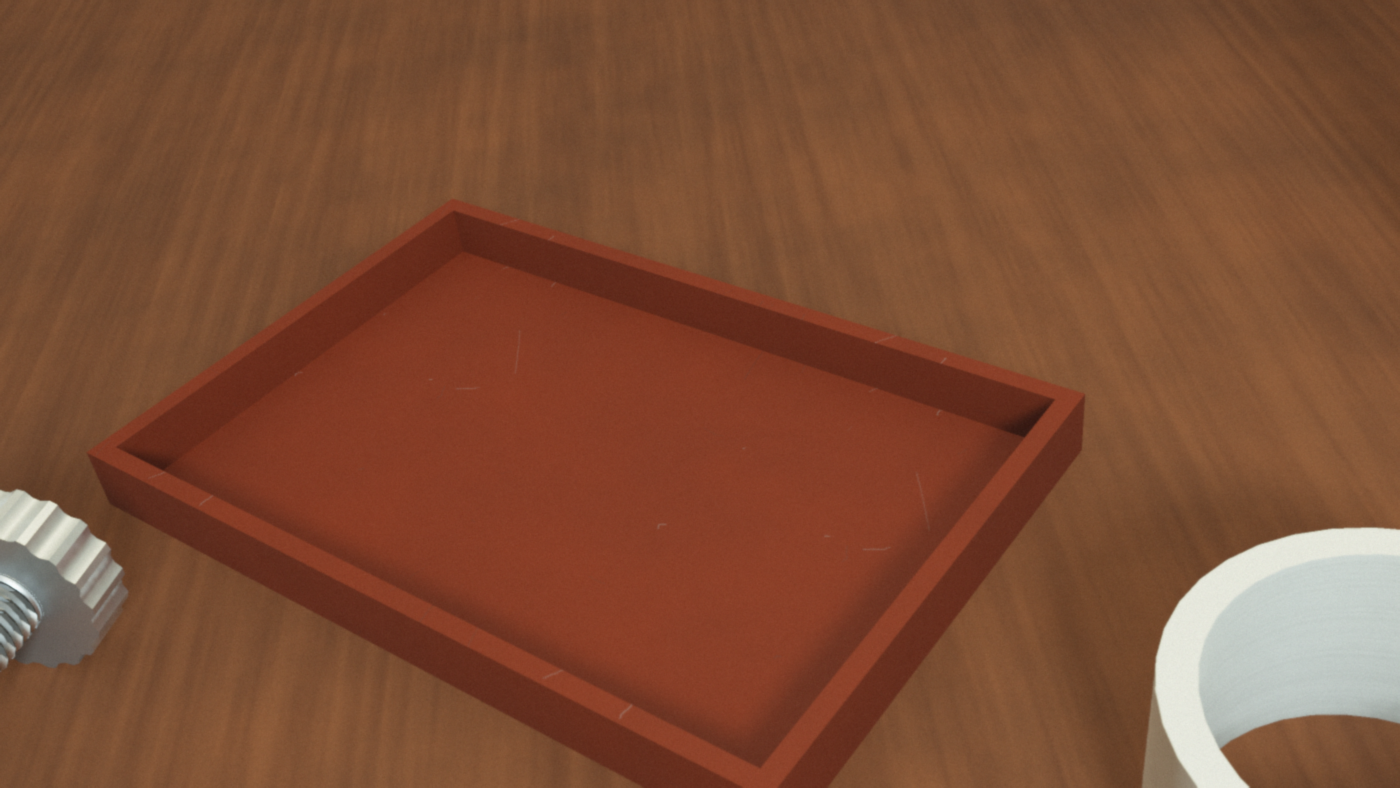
| the tray seen at (607, 492) compared to the surface at (813, 292), nearer | the tray seen at (607, 492) |
| far object the surface at (22, 656) vs the surface at (1280, 773) | the surface at (22, 656) |
| direct distance the tray seen at (607, 492)–the surface at (501, 710) | 7.5 centimetres |
| the surface at (821, 653) distance to camera | 35.9 centimetres |
